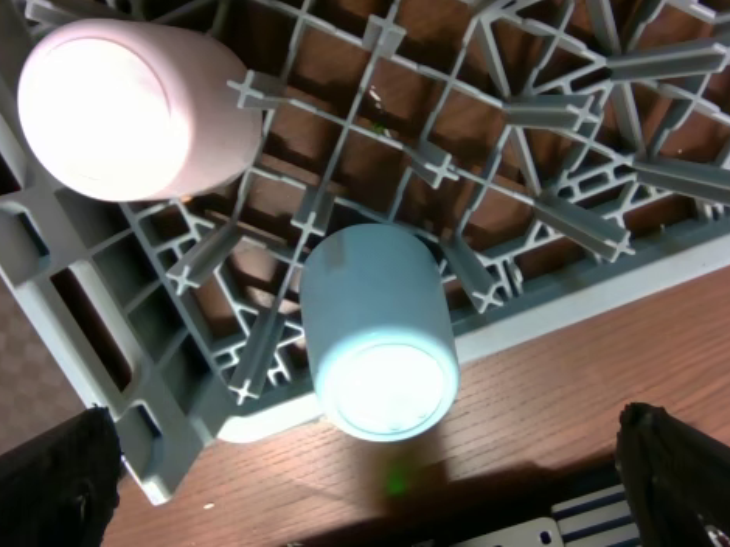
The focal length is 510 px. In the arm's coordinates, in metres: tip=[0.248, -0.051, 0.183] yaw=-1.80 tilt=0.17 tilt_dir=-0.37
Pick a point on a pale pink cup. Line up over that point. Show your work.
Pale pink cup: pixel (139, 132)
Spot straight below the gripper: (352, 271)
Gap right in the image ≈ -0.069 m
Gap up in the image ≈ 0.057 m
Image right, in the arm's axes = (cos(yaw), sin(yaw)) = (cos(-1.80), sin(-1.80)) = (-0.227, -0.974)
Image up, in the arm's axes = (-sin(yaw), cos(yaw)) = (0.974, -0.227)
Move = gap right × image right + gap up × image up = -0.069 × (-0.227, -0.974) + 0.057 × (0.974, -0.227) = (0.071, 0.054) m
Goal = tip + move = (0.248, -0.051) + (0.071, 0.054) = (0.319, 0.003) m
Length of the move = √(0.071² + 0.054²) = 0.089 m
Lined up before moving (within 0.02 m)? 0.089 ≥ 0.02, so no
